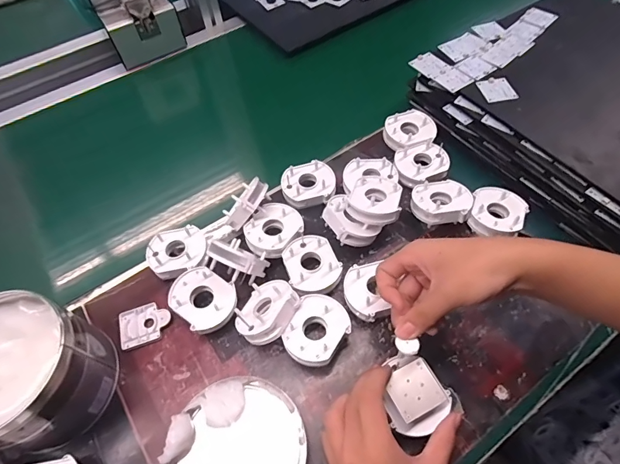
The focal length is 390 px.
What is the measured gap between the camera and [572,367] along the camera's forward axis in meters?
0.397

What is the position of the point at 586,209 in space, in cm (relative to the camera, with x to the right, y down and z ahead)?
(31.5, -2.6, 44.2)

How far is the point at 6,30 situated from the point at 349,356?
3.683 ft

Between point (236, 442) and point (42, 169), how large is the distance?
68.0 cm

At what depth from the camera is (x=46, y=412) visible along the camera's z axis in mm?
354

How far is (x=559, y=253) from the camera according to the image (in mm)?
305

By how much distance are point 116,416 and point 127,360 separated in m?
0.056

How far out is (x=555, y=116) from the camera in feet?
1.613

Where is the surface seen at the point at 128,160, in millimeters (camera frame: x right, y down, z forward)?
(-422, -165, 901)

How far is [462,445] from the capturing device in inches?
14.38

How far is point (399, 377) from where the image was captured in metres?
0.359

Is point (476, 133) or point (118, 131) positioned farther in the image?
point (118, 131)

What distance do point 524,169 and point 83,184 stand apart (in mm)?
833

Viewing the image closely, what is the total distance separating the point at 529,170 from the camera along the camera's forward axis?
1.579 ft

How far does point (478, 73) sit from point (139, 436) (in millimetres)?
615

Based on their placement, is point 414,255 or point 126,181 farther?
point 126,181

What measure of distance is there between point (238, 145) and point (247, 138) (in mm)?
34

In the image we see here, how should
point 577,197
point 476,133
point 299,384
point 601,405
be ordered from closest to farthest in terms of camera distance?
point 299,384 → point 577,197 → point 476,133 → point 601,405

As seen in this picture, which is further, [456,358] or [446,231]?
[446,231]

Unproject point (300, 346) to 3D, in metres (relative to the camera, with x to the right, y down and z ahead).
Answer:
(-0.010, 0.116, 0.389)

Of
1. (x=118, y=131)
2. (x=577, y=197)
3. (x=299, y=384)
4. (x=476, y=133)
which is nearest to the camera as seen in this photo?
(x=299, y=384)

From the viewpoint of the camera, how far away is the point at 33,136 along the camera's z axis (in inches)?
29.08

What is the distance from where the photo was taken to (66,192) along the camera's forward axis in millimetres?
804
